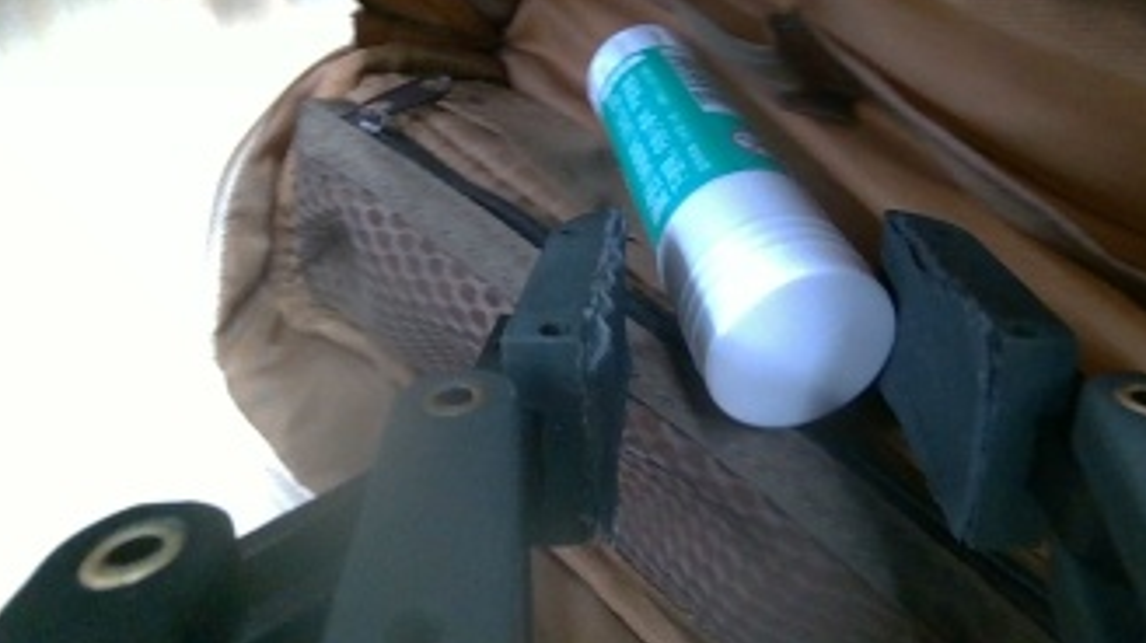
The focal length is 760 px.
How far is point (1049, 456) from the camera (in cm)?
7.2
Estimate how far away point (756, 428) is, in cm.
9.7
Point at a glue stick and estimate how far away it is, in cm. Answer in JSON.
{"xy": [777, 295], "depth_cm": 8.1}
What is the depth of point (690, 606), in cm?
11.7
